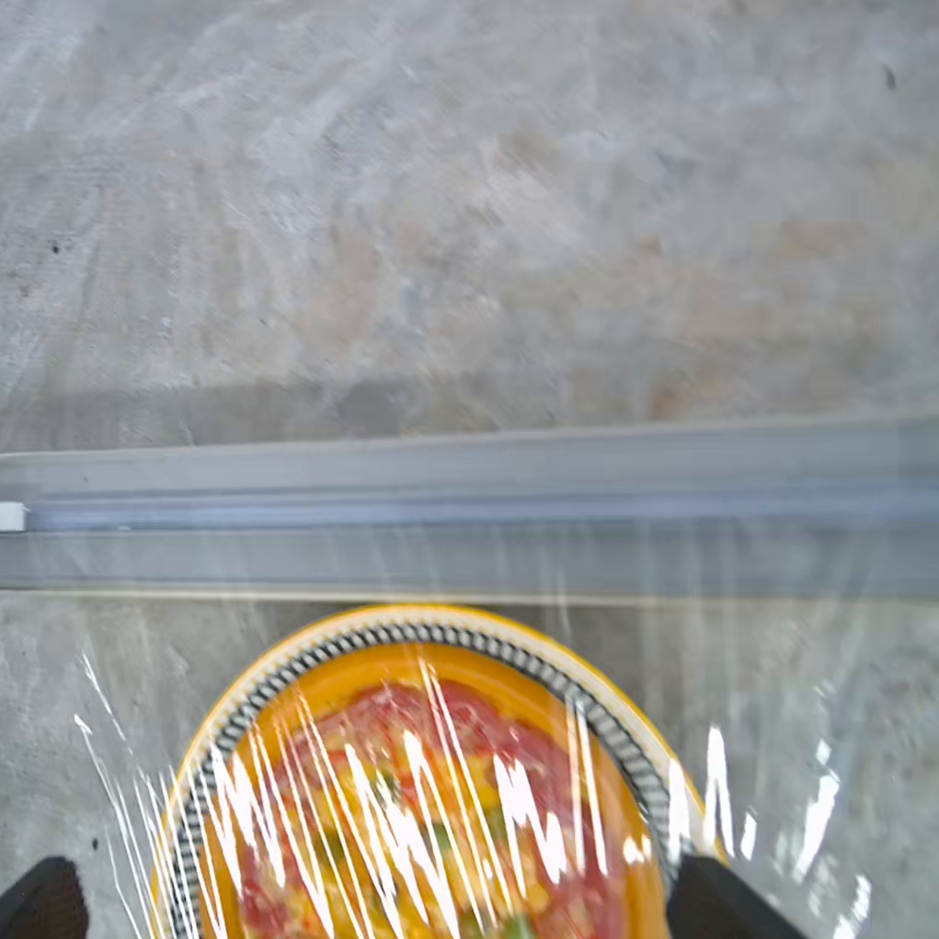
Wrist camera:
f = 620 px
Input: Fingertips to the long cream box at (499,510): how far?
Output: approx 129mm
